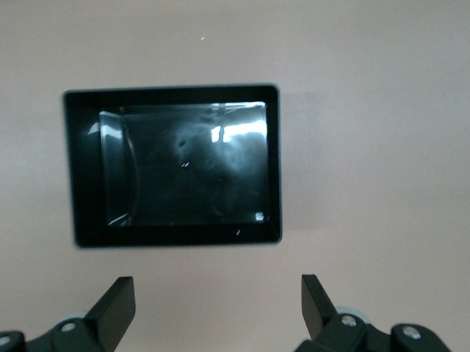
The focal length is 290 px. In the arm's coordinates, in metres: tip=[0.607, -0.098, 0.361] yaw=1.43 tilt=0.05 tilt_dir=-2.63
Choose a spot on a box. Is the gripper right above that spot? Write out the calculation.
Box: at (172, 90)
Going straight down, the gripper lands at: (235, 194)
Gap right in the image ≈ -0.093 m
Gap up in the image ≈ 0.174 m
Image right, in the arm's axes = (cos(yaw), sin(yaw)) = (cos(1.43), sin(1.43)) = (0.140, 0.990)
Image up, in the arm's axes = (-sin(yaw), cos(yaw)) = (-0.990, 0.140)
Move = gap right × image right + gap up × image up = -0.093 × (0.140, 0.990) + 0.174 × (-0.990, 0.140) = (-0.185, -0.068) m
New position = tip + move = (0.607, -0.098) + (-0.185, -0.068) = (0.422, -0.166) m
Length of the move = √((-0.185)² + (-0.068)²) = 0.197 m
Lined up (within 0.02 m)? 0.197 ≥ 0.02, so no
